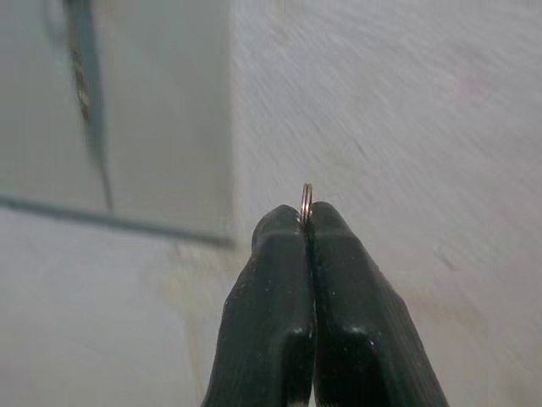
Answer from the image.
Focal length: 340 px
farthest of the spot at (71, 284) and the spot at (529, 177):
spot at (71, 284)
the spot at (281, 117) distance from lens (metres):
0.151
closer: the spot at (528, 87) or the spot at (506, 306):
spot at (528, 87)
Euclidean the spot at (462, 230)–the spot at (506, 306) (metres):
0.043
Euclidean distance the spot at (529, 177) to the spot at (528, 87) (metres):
0.034
